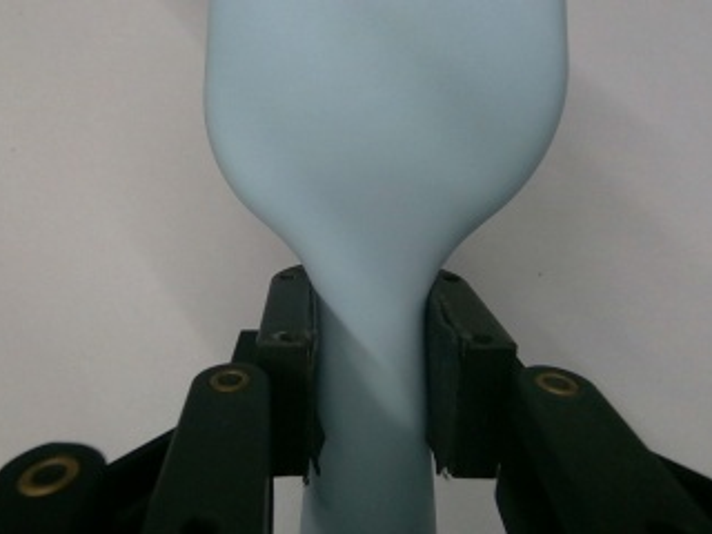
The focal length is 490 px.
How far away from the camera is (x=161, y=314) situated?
0.18 m

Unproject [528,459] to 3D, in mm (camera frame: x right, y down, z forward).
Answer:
(22, 24, 63)

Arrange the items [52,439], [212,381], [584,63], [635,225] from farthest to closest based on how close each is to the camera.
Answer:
1. [584,63]
2. [635,225]
3. [52,439]
4. [212,381]

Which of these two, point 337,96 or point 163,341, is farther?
point 163,341

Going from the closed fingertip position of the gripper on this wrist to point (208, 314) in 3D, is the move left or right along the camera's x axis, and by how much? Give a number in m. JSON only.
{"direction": "left", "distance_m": 0.057}

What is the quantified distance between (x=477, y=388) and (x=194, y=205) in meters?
0.16

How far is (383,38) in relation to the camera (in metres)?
0.07

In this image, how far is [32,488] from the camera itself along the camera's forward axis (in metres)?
0.05

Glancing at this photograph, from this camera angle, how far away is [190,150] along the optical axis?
20.3 centimetres

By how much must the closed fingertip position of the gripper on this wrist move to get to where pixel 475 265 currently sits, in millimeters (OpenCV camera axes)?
(47, -7, 80)

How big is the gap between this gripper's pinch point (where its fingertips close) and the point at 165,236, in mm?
113

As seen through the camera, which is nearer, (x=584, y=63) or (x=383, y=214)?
(x=383, y=214)

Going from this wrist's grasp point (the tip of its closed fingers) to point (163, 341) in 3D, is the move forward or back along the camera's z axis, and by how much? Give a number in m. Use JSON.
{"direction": "forward", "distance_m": 0.069}

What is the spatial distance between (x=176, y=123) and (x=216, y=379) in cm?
16.9

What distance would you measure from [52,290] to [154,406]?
0.07 m

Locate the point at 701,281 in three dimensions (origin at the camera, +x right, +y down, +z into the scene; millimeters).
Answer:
(130, 5, 193)

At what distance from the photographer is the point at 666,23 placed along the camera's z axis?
0.739 ft

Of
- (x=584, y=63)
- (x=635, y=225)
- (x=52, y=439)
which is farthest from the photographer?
(x=584, y=63)

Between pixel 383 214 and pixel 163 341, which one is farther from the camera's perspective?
pixel 163 341

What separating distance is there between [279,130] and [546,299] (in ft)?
0.48

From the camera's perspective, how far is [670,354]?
18.4 centimetres

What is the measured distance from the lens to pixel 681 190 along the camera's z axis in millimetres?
203

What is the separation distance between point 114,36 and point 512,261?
0.20 meters

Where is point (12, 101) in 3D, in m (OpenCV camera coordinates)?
(-0.158, -0.076, 0.208)

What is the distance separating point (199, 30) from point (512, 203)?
0.16 m

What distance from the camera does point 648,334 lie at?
187 mm

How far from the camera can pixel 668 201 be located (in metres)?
0.20
